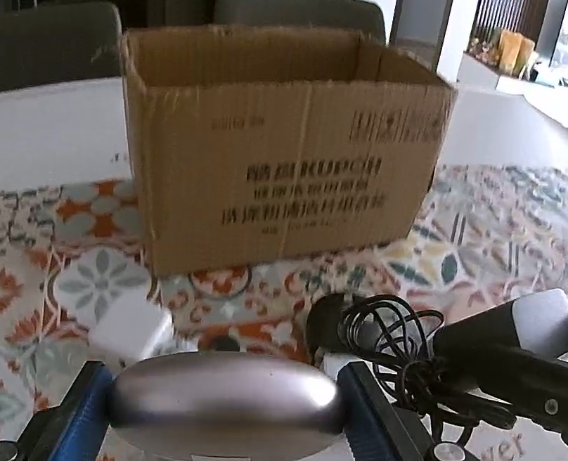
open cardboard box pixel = (286, 154)
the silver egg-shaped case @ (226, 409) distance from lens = 9.3 cm.
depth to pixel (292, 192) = 29.7 cm.
